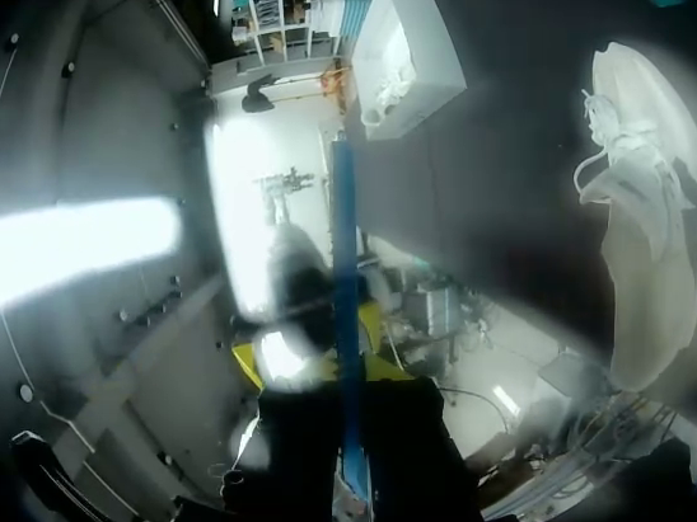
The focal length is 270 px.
How far from the camera would you say the point at <150, 111> is? 2.76 meters.
What's the z-distance of the point at <195, 377> from the camera? 3.36 meters.
What is the depth value of the point at <276, 76>? 4.00 meters.
